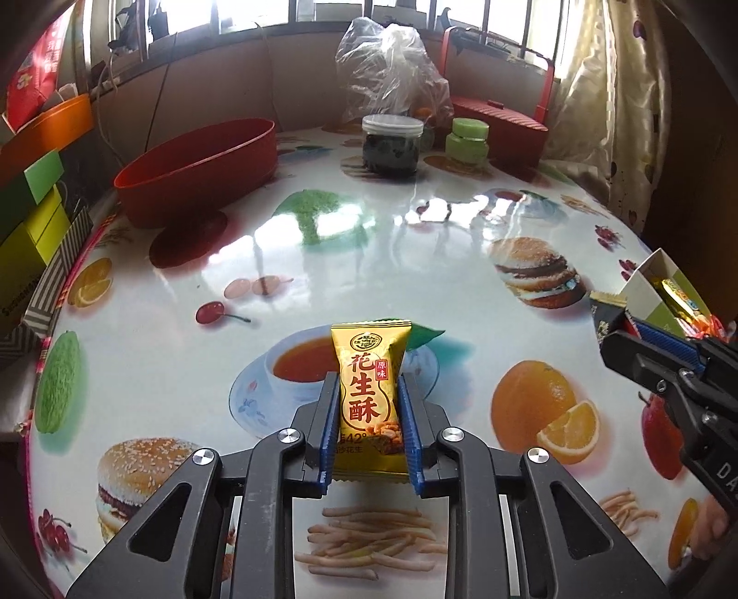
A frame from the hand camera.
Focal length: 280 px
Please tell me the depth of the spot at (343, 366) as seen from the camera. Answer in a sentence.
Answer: The camera is 11.7 centimetres from the spot at (343, 366).
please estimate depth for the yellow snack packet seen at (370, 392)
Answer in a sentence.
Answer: The depth is 10.6 centimetres.
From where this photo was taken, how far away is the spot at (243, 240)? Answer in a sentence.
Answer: That's 21.0 centimetres.
